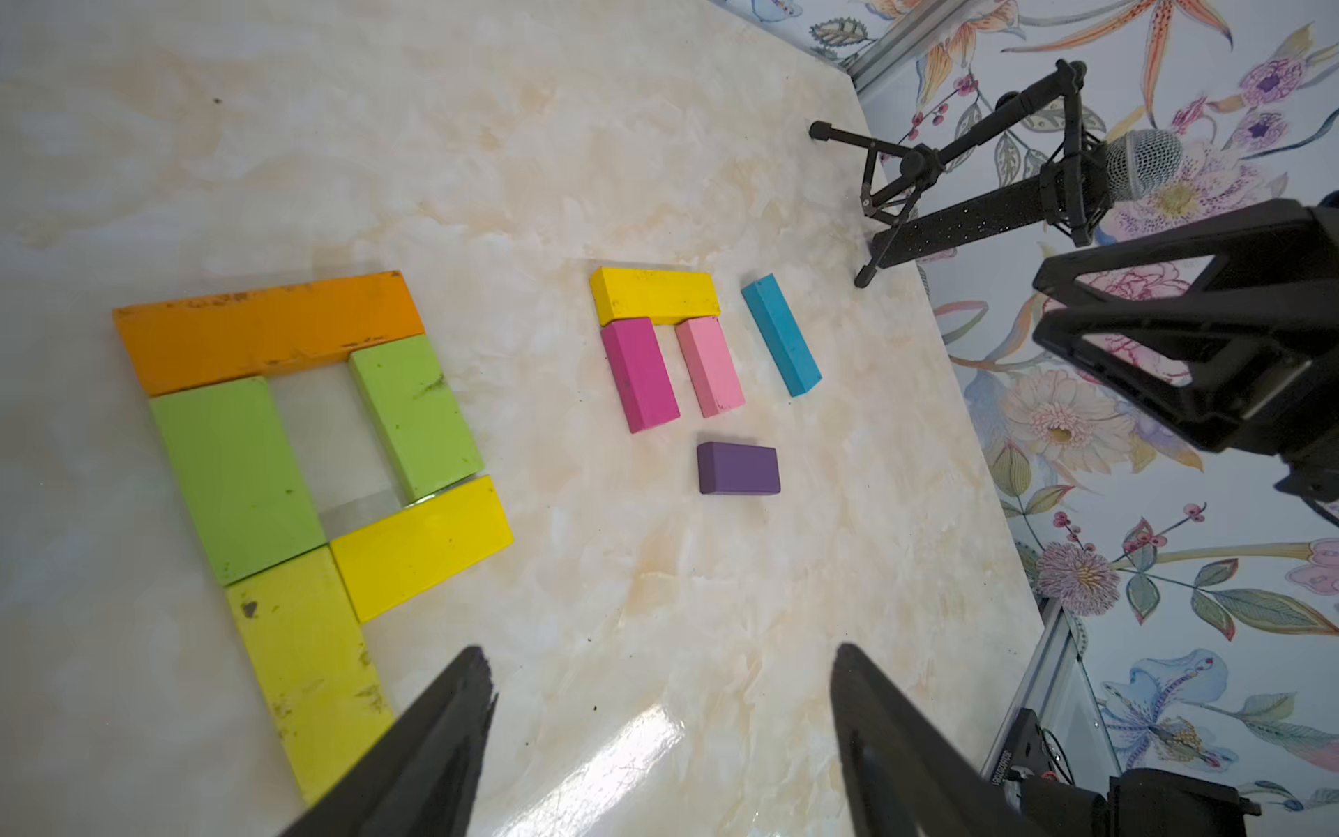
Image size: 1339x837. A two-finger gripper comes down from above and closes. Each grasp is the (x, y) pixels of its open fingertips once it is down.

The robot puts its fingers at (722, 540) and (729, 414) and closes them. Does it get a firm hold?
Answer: No

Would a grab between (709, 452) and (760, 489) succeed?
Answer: No

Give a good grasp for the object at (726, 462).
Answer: [[732, 432], [739, 512]]

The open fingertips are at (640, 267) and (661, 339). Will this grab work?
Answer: Yes

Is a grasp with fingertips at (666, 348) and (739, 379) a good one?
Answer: Yes

